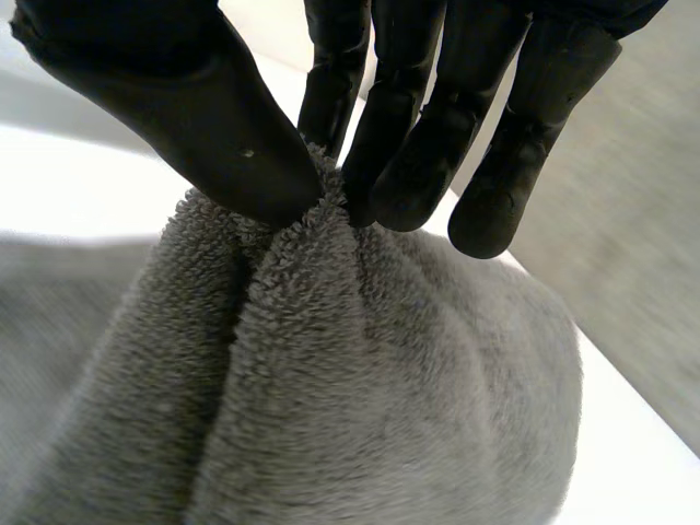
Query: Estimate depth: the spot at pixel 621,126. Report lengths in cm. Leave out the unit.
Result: 60.9
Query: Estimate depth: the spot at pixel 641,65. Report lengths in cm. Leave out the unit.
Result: 59.4
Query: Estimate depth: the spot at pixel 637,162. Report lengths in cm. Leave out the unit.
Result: 59.4
